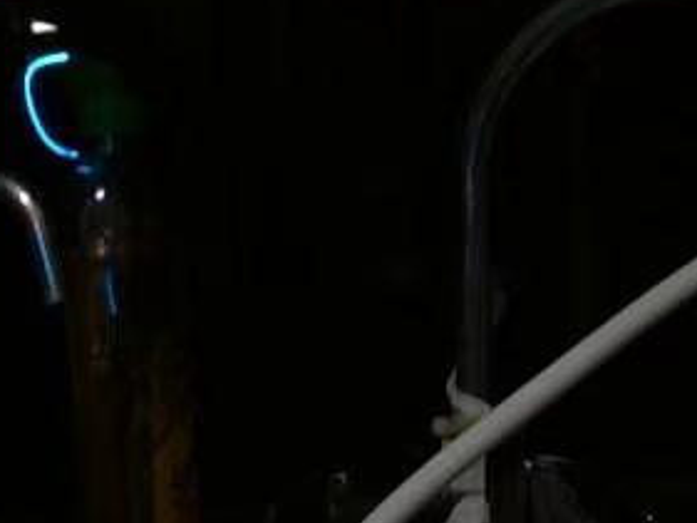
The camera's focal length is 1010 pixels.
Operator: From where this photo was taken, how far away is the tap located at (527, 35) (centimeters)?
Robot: It's about 41.9 cm away.
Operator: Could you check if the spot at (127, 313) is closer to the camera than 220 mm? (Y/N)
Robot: N
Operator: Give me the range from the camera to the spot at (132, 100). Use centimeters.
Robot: Estimated at 44.1 cm.
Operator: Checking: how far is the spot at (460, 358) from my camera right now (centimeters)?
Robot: Roughly 46.4 cm from the viewpoint.
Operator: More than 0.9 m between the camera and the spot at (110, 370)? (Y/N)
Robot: N
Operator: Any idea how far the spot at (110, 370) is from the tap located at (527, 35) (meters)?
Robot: Close to 0.224 m.
